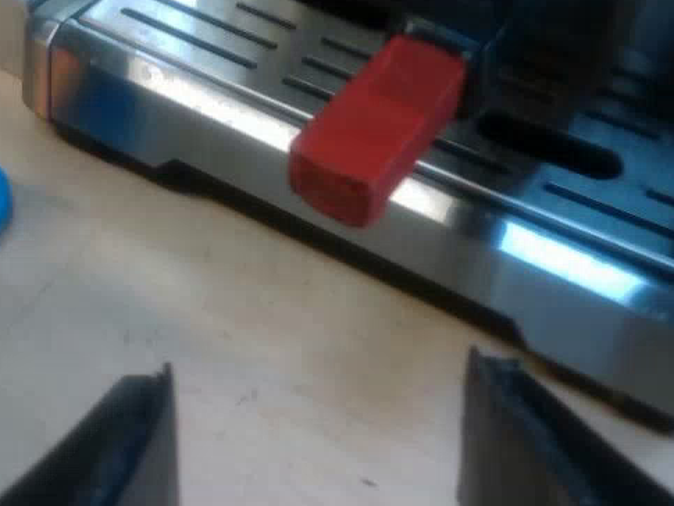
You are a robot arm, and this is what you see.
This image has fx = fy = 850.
Q1. Determine whether the spot at pixel 421,466 or the spot at pixel 641,61 is closer to the camera. Answer in JSON.
A1. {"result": "spot at pixel 421,466"}

Q2. farther from camera: the spot at pixel 592,458 than the spot at pixel 57,234? Answer in JSON.
A2. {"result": false}

Q3. Which lies at a shorter distance from the camera: the spot at pixel 241,357 or the spot at pixel 637,327? Answer in JSON.
A3. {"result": "spot at pixel 637,327"}

Q4. Distance, the spot at pixel 57,234 to the spot at pixel 637,327? In inches, please. Answer in JSON.
A4. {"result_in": 9.4}

Q5. At what distance from the camera does the spot at pixel 662,231 appear? In inches, please. Answer in JSON.
A5. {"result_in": 11.7}

Q6. Could you work out the distance between the spot at pixel 662,231 and the spot at pixel 421,466? In inches, please. Answer in JSON.
A6. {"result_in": 4.6}

Q7. Estimate the distance that separates the spot at pixel 592,458 and the spot at pixel 241,357. In inches, please. Answer in JSON.
A7. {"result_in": 9.8}

